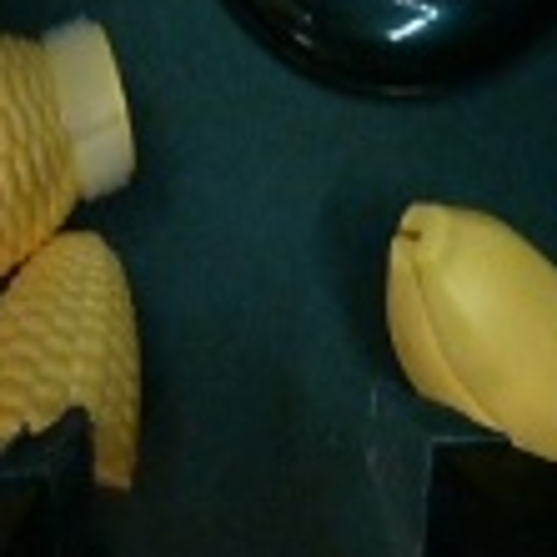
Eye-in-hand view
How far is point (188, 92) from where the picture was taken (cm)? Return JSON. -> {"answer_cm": 18.4}
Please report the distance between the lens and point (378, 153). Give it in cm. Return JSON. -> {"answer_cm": 18.8}
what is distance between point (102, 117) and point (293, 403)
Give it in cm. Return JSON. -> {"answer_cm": 6.5}
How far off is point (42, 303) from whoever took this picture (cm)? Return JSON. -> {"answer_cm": 15.3}
